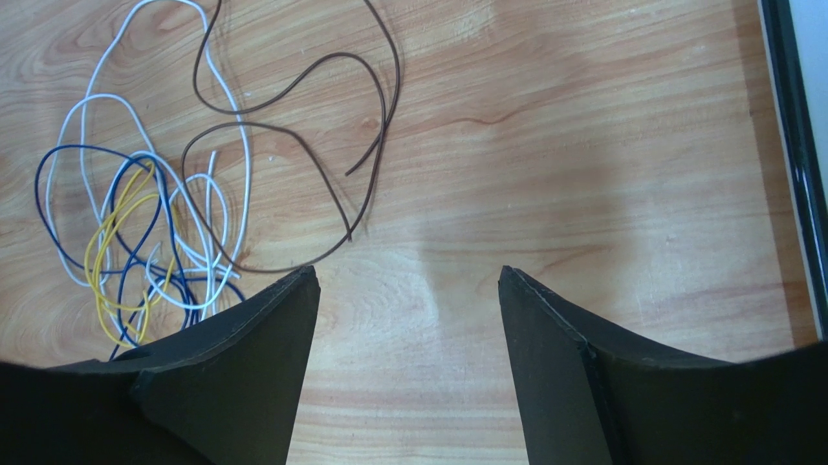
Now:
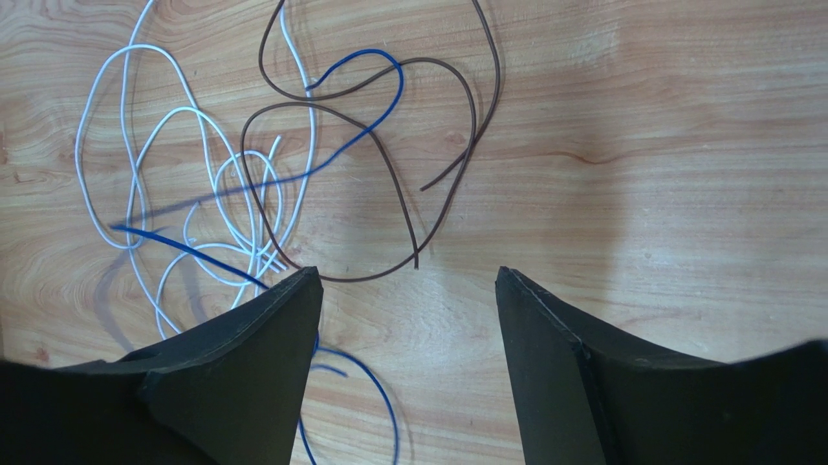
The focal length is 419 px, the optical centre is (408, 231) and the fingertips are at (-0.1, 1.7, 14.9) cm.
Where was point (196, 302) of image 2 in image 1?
[161, 321]
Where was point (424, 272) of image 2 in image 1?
[359, 253]
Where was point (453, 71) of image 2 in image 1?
[362, 64]
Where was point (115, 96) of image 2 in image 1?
[78, 141]
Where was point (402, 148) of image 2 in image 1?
[326, 141]
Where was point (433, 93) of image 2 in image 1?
[347, 87]
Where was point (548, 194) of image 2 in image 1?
[457, 158]
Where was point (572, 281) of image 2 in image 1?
[491, 236]
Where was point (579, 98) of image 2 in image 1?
[469, 68]
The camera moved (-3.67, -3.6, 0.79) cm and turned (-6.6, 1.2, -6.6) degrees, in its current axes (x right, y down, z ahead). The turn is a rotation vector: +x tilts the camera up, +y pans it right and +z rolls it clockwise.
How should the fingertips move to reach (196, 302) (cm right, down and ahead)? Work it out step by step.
In image 1: (161, 321)
Lens distortion: small
Without the rotation = (161, 321) rotated by (6.6, -1.2, 6.6) degrees = (147, 243)
Disparity in y = 243 − 302 = -59 px
Pixels from centre = 243 − 231 = 12 px
Depth = (focal length × move down − pixels from centre × move ahead) ÷ disparity = (419 × (-3.6) − 12 × 0.79) ÷ (-59) = (-1508.4 − 9.48) ÷ (-59) = -1517.88 ÷ (-59) = 25.7 cm
Right of the camera = (x − centre x) × depth ÷ focal length = (196 − 408) × 25.7 ÷ 419 = -13.0 cm
Down from the camera = (y − centre y) × depth ÷ focal length = (302 − 231) × 25.7 ÷ 419 = 4.4 cm
Offset = (right, down, depth) − fingertips = (-13.0, 4.4, 25.7) − (-0.1, 1.7, 14.9) = (-12.9, 2.7, 10.8) cm
Is that point where the fingertips would close? no
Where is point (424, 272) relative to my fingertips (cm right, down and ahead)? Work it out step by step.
In image 1: (359, 253)
Lens distortion: small
Without the rotation = (359, 253) rotated by (6.6, -1.2, 6.6) degrees = (351, 198)
Disparity in y = 198 − 272 = -74 px
Pixels from centre = 198 − 231 = -33 px
Depth = (focal length × move down − pixels from centre × move ahead) ÷ disparity = (419 × (-3.6) − (-33) × 0.79) ÷ (-74) = (-1508.4 − (-26.07)) ÷ (-74) = -1482.33 ÷ (-74) = 20.0 cm
Right of the camera = (x − centre x) × depth ÷ focal length = (424 − 408) × 20.0 ÷ 419 = 0.8 cm
Down from the camera = (y − centre y) × depth ÷ focal length = (272 − 231) × 20.0 ÷ 419 = 2.0 cm
Offset = (right, down, depth) − fingertips = (0.8, 2.0, 20.0) − (-0.1, 1.7, 14.9) = (0.9, 0.3, 5.1) cm
Is that point where the fingertips would close? no
